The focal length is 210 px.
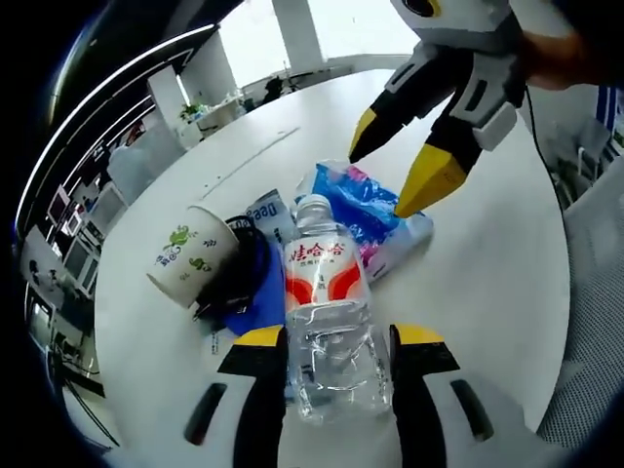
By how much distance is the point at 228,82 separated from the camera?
299.7cm

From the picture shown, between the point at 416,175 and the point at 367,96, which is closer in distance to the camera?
the point at 416,175

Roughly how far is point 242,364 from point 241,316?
10.2cm

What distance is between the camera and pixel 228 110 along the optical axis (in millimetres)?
2739

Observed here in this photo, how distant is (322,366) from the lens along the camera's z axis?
0.272 feet

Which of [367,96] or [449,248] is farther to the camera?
[367,96]

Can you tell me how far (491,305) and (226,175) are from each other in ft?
1.534

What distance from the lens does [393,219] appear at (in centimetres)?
17.3

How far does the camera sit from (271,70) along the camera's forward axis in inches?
96.59

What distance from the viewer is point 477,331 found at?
0.399 feet

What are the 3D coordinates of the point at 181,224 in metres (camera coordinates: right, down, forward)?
(-0.136, -0.014, 0.151)

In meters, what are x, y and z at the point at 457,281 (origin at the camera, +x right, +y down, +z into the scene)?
(0.109, 0.036, 0.153)

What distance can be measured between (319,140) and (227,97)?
3392mm

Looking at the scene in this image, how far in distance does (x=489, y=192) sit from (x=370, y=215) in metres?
0.179

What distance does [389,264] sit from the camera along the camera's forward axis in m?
0.170

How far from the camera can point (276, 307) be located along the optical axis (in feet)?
0.532

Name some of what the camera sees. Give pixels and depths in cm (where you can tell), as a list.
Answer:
- white table (487, 272): 14.9 cm
- clear water bottle (330, 312)

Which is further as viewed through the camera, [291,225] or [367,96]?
[367,96]
